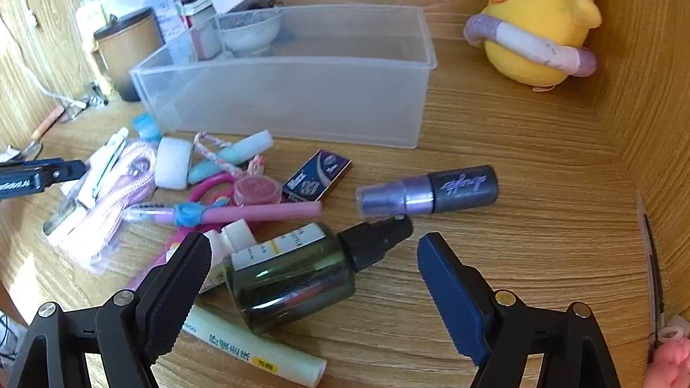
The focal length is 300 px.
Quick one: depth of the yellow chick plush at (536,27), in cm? About 20.1 cm.
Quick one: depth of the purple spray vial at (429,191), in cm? About 16.2 cm.
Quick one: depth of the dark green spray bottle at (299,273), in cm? About 11.8 cm.
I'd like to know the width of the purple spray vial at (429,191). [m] About 0.023 m.
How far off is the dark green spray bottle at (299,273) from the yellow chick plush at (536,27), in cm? About 28.8 cm.
